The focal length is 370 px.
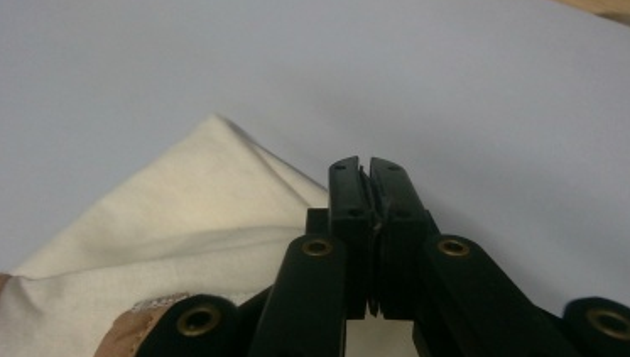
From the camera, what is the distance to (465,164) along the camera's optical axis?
0.482 ft

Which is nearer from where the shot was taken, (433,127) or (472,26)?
(433,127)

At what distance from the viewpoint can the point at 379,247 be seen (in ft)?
0.27

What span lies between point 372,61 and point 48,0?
21.6 centimetres

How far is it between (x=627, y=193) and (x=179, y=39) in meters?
0.22

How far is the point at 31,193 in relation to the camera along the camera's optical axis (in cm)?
16.7

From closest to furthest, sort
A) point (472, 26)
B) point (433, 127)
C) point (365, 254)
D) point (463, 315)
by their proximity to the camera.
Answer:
1. point (463, 315)
2. point (365, 254)
3. point (433, 127)
4. point (472, 26)

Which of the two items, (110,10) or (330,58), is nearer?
(330,58)

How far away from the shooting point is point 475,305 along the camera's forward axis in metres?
0.06

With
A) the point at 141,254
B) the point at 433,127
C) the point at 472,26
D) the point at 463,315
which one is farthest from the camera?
the point at 472,26

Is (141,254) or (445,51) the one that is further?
(445,51)

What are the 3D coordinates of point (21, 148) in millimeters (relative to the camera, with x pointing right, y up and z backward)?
(-142, 15, -181)

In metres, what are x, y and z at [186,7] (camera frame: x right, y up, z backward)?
(-0.076, 0.101, -0.217)

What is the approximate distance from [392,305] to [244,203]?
0.09 m

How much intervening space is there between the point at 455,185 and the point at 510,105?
0.158 feet

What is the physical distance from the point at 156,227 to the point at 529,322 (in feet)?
0.45

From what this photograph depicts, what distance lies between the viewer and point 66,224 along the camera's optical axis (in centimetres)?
15.8

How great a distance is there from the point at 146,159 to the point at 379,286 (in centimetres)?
12.9

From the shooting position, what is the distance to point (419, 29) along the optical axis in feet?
0.60

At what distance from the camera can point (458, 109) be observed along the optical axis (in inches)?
6.28

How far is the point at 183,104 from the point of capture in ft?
0.59

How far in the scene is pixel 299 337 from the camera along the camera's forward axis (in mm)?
53

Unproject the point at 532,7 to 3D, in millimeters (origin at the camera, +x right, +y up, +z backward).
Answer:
(113, 89, -184)
